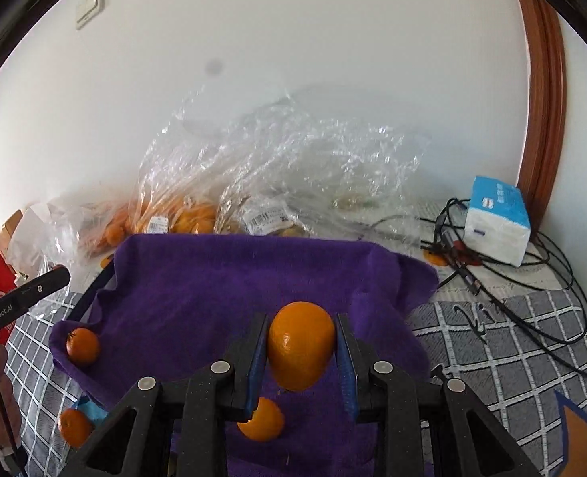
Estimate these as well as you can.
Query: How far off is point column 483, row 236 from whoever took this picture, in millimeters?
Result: Roughly 231 millimeters
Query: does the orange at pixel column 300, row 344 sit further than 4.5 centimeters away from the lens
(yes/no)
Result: Yes
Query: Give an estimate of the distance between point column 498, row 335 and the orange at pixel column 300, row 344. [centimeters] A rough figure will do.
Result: Roughly 20 centimeters
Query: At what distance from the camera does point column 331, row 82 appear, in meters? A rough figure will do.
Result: Roughly 0.30 meters
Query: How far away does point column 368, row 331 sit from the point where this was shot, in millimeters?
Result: Roughly 158 millimeters
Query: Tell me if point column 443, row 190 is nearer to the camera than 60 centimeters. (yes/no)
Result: Yes
